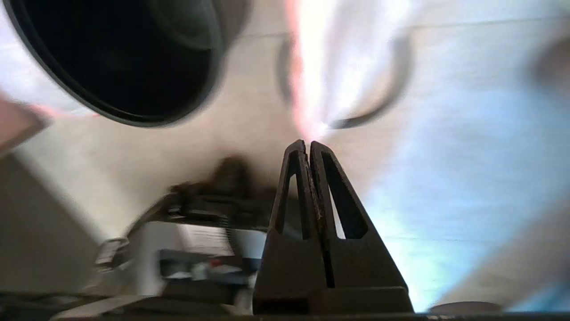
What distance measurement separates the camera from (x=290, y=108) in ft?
2.121

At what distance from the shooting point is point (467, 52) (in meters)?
0.535

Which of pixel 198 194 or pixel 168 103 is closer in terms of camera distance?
pixel 168 103

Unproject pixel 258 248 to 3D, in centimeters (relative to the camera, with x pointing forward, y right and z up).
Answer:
(54.0, -5.4, -16.6)

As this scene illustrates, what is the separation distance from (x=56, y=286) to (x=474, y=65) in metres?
1.299

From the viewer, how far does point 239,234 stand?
0.541 metres

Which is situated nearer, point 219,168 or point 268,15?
point 268,15

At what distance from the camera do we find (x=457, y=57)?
1.784 ft

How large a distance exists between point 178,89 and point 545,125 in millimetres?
759

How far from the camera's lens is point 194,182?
32.21 inches

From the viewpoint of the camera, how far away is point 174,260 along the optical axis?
573mm

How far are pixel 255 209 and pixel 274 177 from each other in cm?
18.6

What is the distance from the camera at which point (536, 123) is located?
61.1 cm

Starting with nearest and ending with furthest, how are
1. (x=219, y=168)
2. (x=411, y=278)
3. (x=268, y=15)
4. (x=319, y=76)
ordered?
(x=319, y=76), (x=268, y=15), (x=219, y=168), (x=411, y=278)

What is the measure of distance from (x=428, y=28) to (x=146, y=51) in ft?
1.694

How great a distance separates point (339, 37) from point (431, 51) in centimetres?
25.6

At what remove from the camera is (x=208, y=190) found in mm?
645

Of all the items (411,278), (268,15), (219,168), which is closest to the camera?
(268,15)

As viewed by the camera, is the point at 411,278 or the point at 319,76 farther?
the point at 411,278

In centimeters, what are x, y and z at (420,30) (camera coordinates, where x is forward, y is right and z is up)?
(52.1, 24.7, 24.2)

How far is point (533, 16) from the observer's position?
48.9 centimetres

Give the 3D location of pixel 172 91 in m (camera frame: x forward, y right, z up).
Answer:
(0.475, -0.191, 0.117)

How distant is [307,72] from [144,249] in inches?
18.42
